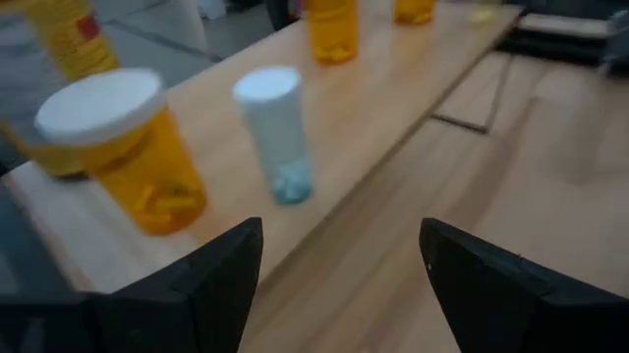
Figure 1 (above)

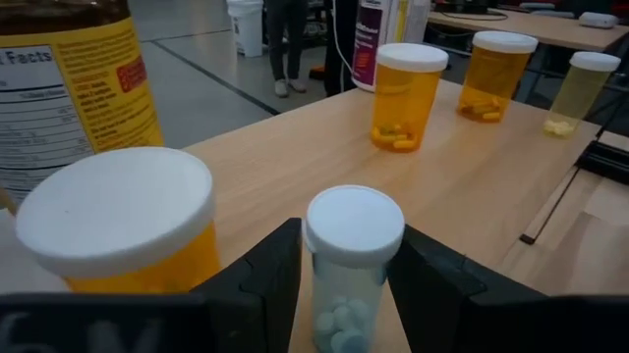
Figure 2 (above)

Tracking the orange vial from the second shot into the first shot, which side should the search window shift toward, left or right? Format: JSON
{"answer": "left"}
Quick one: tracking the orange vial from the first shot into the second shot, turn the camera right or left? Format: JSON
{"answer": "right"}
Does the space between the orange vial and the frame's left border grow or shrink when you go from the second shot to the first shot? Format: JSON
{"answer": "shrink"}
